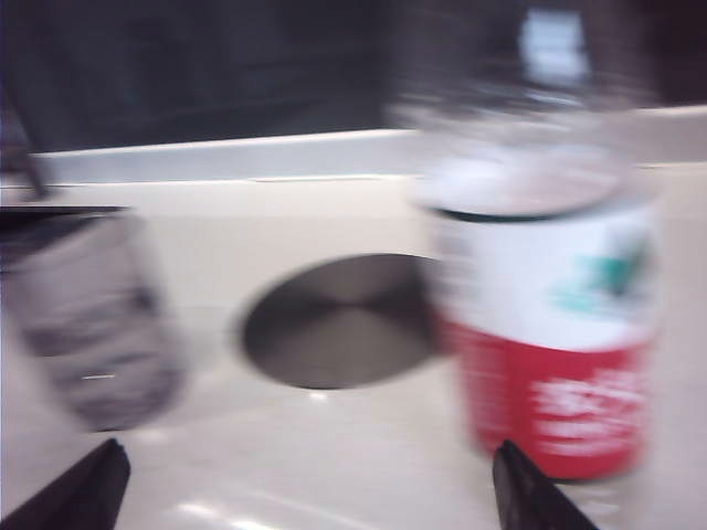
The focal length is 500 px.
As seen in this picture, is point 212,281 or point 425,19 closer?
point 212,281

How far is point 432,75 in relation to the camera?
22.50 inches

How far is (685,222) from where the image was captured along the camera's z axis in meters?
0.401

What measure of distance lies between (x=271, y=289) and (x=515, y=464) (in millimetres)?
325

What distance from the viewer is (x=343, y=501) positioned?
0.214 m

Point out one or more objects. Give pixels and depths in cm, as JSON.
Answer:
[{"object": "bottle", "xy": [547, 320], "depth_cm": 13.8}, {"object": "mug", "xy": [94, 320], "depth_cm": 24.4}]

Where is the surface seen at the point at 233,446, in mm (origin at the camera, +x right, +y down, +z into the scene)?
(-63, 92, 252)

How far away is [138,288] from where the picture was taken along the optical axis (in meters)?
0.258

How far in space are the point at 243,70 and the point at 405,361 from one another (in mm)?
516

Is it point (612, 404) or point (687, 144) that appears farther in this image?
point (687, 144)

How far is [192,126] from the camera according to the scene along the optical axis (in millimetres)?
739

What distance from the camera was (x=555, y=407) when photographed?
0.149 metres

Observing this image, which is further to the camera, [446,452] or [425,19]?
[425,19]

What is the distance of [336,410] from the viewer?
0.265 metres

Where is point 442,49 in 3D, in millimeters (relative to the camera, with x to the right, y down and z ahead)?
(91, -236, 554)

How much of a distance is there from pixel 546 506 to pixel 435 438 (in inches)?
6.48

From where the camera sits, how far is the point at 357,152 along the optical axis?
629mm

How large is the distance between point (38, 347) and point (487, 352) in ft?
0.684
